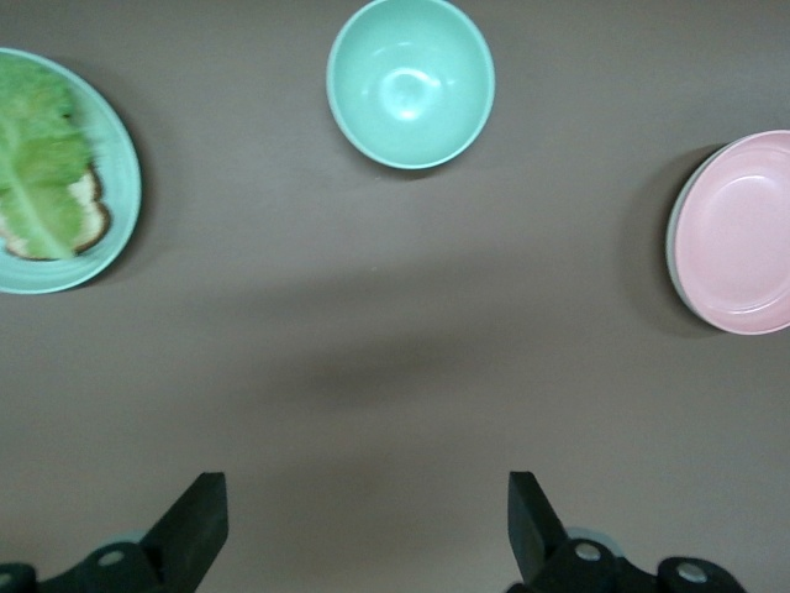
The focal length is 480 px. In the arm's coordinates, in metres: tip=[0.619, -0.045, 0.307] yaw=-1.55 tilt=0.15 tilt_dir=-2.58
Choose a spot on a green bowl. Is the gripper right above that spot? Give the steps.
Green bowl: pixel (410, 68)
Where the gripper would land: (362, 297)
Offset right in the picture ≈ 0.049 m
Offset up in the picture ≈ 0.205 m
Picture right, in the arm's axes = (cos(yaw), sin(yaw)) = (cos(-1.55), sin(-1.55)) = (0.021, -1.000)
Picture up, in the arm's axes = (-sin(yaw), cos(yaw)) = (1.000, 0.021)
Move = offset right · picture right + offset up · picture up = 0.049 · (0.021, -1.000) + 0.205 · (1.000, 0.021) = (0.206, -0.045) m
Goal = tip + move = (0.619, -0.045) + (0.206, -0.045) = (0.825, -0.090) m
Length of the move = √(0.206² + (-0.045)²) = 0.211 m
Lined up (within 0.02 m)? 0.211 ≥ 0.02, so no
